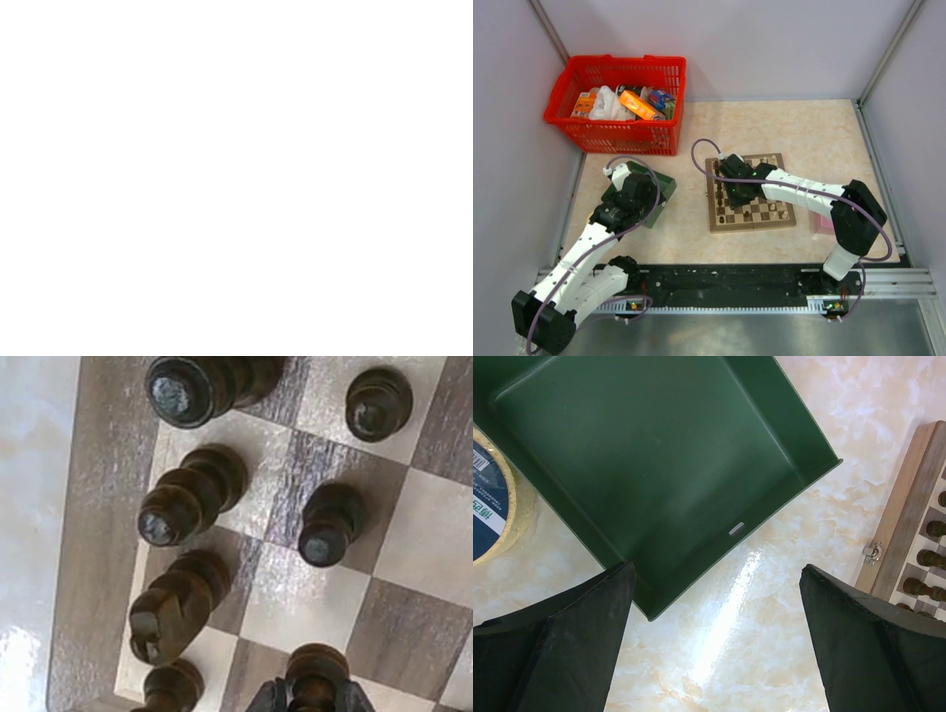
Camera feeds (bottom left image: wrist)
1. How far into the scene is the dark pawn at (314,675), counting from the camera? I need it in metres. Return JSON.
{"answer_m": 0.150}
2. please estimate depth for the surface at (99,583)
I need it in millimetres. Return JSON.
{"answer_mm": 195}
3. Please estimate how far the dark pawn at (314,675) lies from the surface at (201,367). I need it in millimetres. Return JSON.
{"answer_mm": 72}
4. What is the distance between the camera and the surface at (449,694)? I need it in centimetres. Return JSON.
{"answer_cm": 17.5}
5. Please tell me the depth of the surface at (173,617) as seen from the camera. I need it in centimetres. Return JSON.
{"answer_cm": 15.5}
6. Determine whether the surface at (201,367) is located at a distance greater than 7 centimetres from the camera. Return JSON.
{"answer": true}
